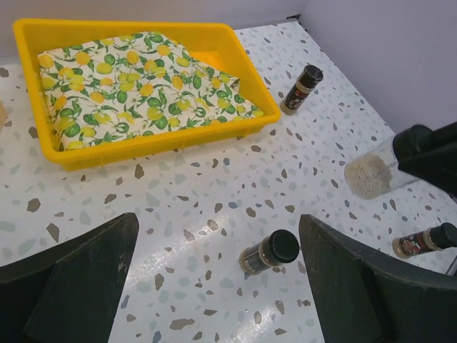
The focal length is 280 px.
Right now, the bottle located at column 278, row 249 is 8.0in from the gripper tips.
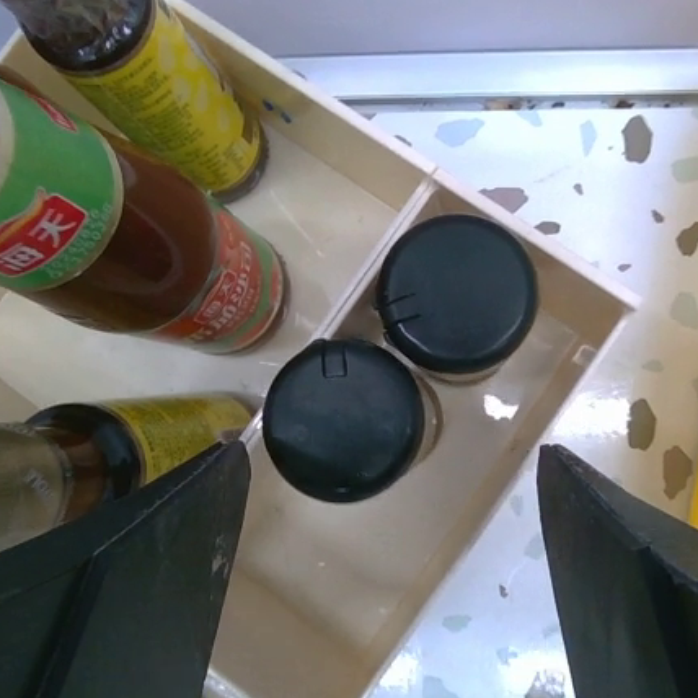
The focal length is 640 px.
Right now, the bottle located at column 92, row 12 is 5.3in from the gripper tips.
